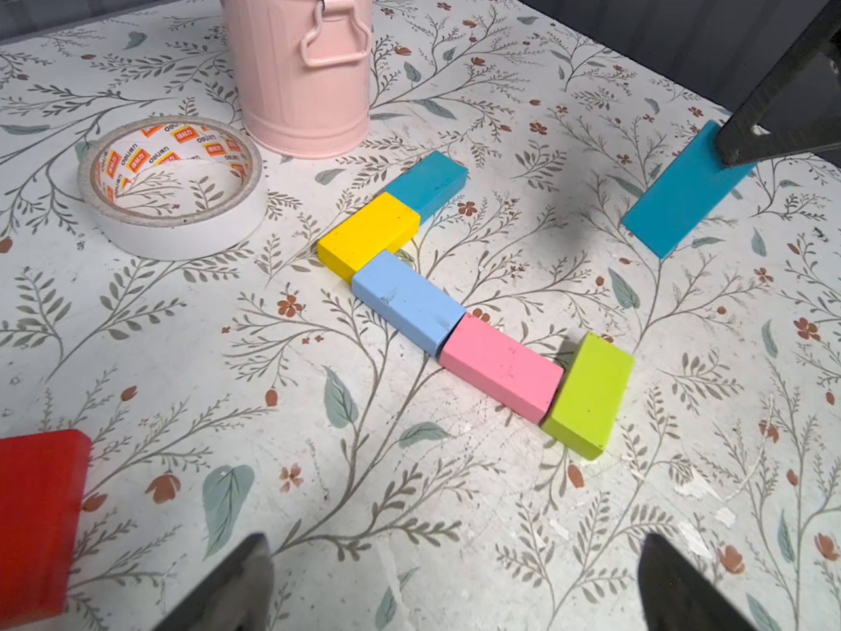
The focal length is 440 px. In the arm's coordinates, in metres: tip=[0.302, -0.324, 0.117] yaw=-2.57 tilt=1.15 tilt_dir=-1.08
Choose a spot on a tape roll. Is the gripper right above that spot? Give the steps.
Tape roll: pixel (173, 188)
Where the gripper would land: (408, 614)
Gap right in the picture: about -0.160 m
Gap up in the picture: about 0.205 m
Picture right, in the arm's axes = (cos(yaw), sin(yaw)) = (cos(-2.57), sin(-2.57)) = (-0.841, -0.541)
Picture up, in the arm's axes = (-sin(yaw), cos(yaw)) = (0.541, -0.841)
Move = gap right * picture right + gap up * picture up = -0.160 * (-0.841, -0.541) + 0.205 * (0.541, -0.841) = (0.245, -0.086) m
Target = tip + move = (0.302, -0.324) + (0.245, -0.086) = (0.547, -0.410) m
Length of the move = sqrt(0.245^2 + (-0.086)^2) = 0.260 m
Lined up (within 0.02 m)? 0.260 >= 0.02, so no
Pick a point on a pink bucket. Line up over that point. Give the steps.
Pink bucket: pixel (294, 0)
Where the gripper would land: (408, 614)
Gap right in the picture: about -0.086 m
Gap up in the picture: about 0.248 m
Picture right, in the arm's axes = (cos(yaw), sin(yaw)) = (cos(-2.57), sin(-2.57)) = (-0.841, -0.541)
Picture up, in the arm's axes = (-sin(yaw), cos(yaw)) = (0.541, -0.841)
Move = gap right * picture right + gap up * picture up = -0.086 * (-0.841, -0.541) + 0.248 * (0.541, -0.841) = (0.206, -0.162) m
Target = tip + move = (0.302, -0.324) + (0.206, -0.162) = (0.508, -0.486) m
Length of the move = sqrt(0.206^2 + (-0.162)^2) = 0.262 m
Lined up before the move (within 0.02 m)? 0.262 >= 0.02, so no
